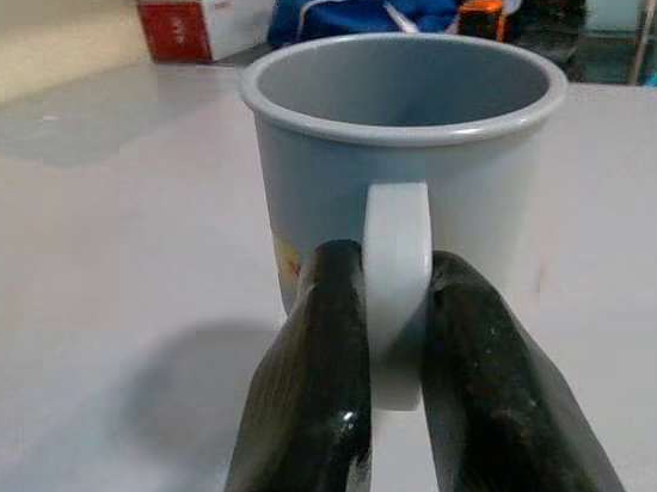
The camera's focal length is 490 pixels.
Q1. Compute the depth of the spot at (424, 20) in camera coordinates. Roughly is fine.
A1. About 821 millimeters.

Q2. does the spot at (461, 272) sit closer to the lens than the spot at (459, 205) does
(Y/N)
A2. Y

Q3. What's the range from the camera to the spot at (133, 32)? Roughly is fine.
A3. It's roughly 886 millimeters from the lens.

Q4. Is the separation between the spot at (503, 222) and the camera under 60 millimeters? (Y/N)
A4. N

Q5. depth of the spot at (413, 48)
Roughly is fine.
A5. It's roughly 159 millimeters from the lens.

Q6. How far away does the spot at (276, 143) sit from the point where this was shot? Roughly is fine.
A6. Roughly 116 millimeters.

